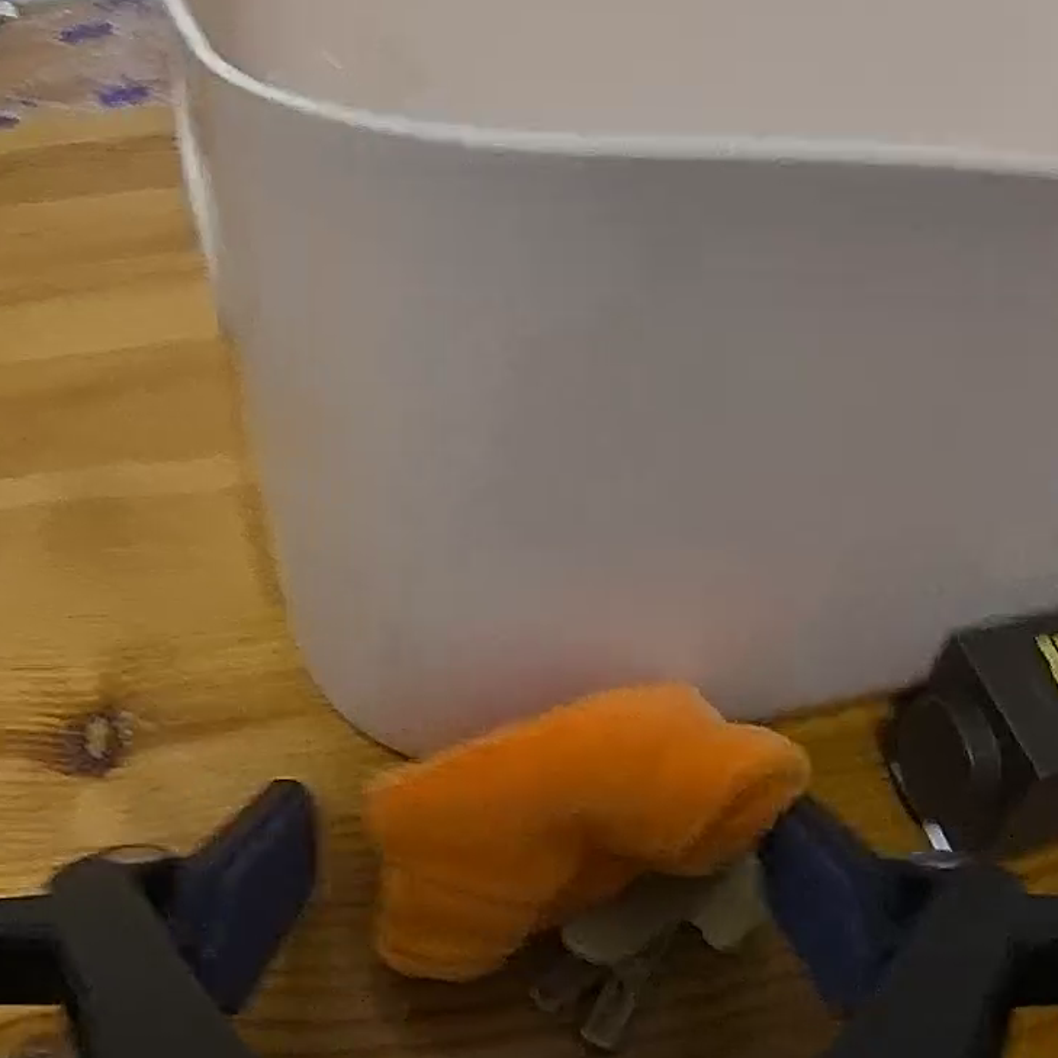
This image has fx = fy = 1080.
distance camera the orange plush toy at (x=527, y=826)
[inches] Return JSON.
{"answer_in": 5.5}
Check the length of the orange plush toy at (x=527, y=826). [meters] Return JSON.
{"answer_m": 0.061}
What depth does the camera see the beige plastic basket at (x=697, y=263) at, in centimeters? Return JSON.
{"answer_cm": 10.4}
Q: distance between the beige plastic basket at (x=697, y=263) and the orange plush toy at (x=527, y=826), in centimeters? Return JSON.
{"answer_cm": 7.6}
